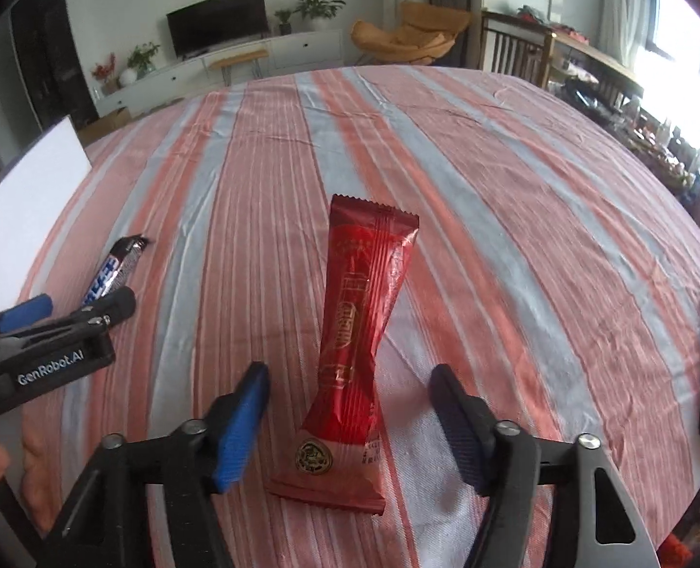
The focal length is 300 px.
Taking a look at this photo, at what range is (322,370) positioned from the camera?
98 millimetres

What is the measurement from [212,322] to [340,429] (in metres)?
0.092

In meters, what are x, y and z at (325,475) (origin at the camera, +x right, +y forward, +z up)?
(-0.008, 0.084, -0.063)

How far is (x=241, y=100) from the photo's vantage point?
1.160ft

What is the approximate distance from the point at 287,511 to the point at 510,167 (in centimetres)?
28.5

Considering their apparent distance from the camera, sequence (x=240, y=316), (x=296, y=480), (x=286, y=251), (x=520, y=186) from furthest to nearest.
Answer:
(x=520, y=186) > (x=286, y=251) > (x=240, y=316) > (x=296, y=480)

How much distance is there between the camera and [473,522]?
0.083m

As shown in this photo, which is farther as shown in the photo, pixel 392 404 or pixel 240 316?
pixel 240 316

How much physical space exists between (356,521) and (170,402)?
0.098 m

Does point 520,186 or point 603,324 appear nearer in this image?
point 603,324

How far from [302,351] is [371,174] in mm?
144

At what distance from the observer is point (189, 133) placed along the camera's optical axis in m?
0.299

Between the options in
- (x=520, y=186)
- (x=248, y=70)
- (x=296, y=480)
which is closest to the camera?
(x=296, y=480)

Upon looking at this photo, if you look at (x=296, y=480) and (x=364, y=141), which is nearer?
(x=296, y=480)

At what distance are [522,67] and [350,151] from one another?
199.4cm

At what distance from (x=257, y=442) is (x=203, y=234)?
139 mm

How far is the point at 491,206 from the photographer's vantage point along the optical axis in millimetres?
190

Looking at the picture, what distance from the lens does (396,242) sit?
0.124 metres

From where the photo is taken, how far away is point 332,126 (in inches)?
10.61

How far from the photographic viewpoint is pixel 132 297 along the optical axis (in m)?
0.143

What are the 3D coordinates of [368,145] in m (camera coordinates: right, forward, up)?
(0.017, 0.243, 0.121)

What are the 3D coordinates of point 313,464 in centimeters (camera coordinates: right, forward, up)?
(-1.2, 8.5, -5.9)

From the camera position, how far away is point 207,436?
0.223 ft
